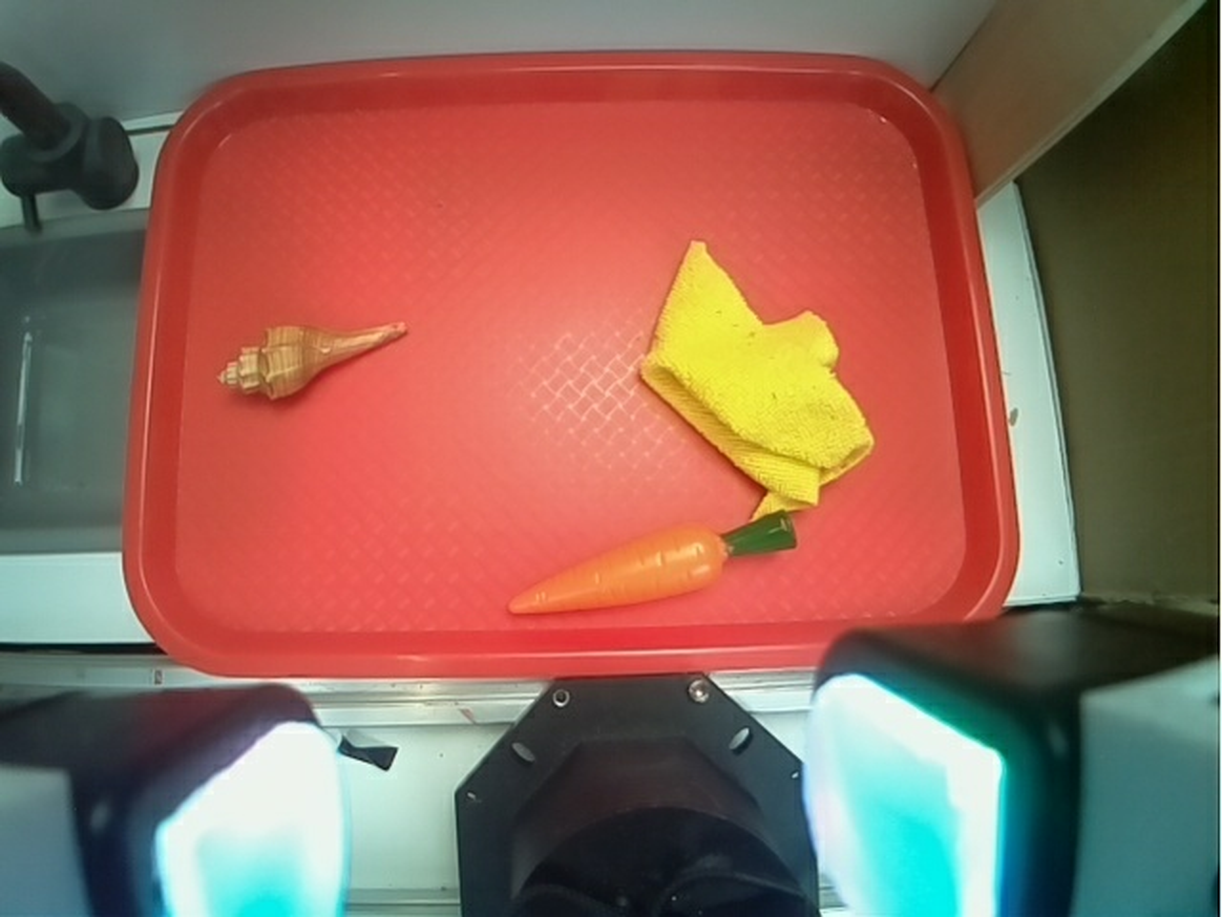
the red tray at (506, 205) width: 40.6 cm
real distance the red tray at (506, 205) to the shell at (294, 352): 12.4 cm
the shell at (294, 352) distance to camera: 27.8 cm
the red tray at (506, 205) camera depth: 30.8 cm
